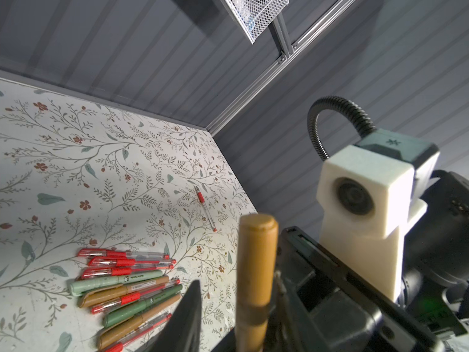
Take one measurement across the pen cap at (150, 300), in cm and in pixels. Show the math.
Real span ~ 13.3 cm
Edge pixels: (102, 323), (182, 286)
Span in the image = sqrt((182 - 102)**2 + (323 - 286)**2) = 88 px
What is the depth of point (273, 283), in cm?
9.3
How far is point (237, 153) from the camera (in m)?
0.951
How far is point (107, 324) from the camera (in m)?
0.263
